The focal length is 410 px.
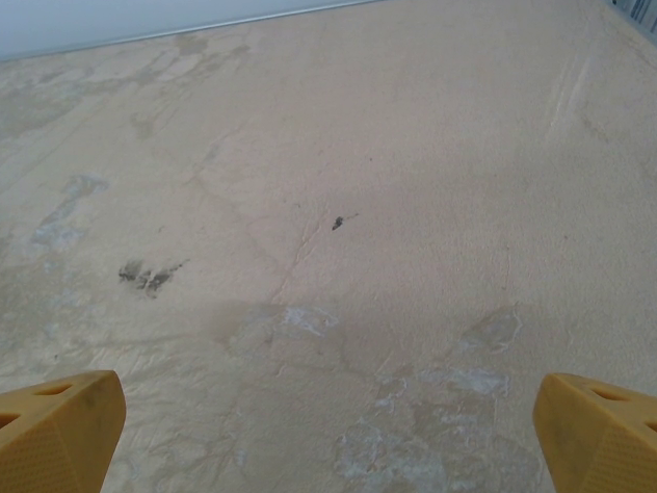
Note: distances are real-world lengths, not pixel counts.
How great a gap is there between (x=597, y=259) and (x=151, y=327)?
20.0 centimetres

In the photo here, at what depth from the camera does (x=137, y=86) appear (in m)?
0.32

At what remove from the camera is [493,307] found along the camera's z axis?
17.0cm

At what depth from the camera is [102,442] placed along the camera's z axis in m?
0.09

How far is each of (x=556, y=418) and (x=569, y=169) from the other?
165 millimetres

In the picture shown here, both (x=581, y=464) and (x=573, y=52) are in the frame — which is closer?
(x=581, y=464)

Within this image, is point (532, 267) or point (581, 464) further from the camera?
point (532, 267)

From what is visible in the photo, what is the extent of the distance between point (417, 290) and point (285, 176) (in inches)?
4.04

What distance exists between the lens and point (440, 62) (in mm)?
286

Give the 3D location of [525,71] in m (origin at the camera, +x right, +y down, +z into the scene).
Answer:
(0.130, -0.116, 0.269)

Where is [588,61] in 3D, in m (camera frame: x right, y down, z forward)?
(0.171, -0.121, 0.267)

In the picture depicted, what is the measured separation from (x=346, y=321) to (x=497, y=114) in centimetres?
16.1

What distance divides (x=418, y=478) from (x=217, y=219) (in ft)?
0.50

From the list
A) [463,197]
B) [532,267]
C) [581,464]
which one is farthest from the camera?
[463,197]

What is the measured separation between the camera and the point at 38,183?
258mm

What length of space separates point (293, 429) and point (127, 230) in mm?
144

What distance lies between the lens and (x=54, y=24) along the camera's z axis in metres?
0.44

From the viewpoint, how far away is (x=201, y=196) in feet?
0.76

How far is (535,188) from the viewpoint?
0.21 meters

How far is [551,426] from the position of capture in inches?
3.50

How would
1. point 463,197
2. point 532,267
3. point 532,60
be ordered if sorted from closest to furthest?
point 532,267, point 463,197, point 532,60

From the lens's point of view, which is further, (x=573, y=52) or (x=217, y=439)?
(x=573, y=52)

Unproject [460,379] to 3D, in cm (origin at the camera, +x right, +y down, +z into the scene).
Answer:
(4.9, 5.0, 15.4)
